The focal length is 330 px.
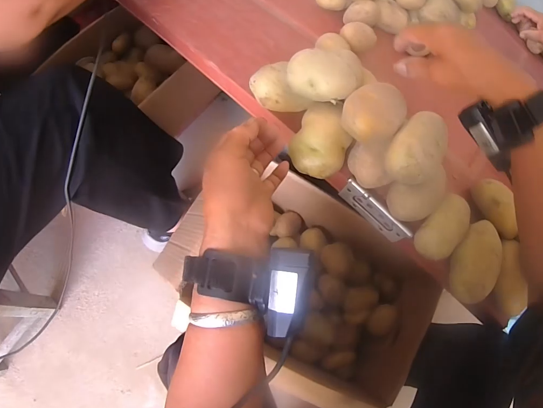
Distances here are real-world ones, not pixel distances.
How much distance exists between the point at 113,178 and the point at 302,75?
28.2 centimetres

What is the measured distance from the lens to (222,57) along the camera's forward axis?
0.425m

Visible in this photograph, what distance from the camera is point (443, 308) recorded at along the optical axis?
0.509 m

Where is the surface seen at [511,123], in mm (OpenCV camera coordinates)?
(188, -63, 205)

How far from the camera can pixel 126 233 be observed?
28.98 inches

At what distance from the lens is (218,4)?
1.479 feet

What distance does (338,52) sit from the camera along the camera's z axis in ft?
1.114

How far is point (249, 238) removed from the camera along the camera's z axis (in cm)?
26.1

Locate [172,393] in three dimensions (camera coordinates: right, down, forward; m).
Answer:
(-0.087, 0.159, 0.238)

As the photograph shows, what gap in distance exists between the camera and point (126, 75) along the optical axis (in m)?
0.602

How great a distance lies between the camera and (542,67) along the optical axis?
57.8cm

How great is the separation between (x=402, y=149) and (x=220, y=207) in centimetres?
19.4

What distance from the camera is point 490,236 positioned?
1.097 feet

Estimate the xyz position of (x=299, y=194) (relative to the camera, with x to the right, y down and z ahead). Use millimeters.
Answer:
(55, -19, 650)
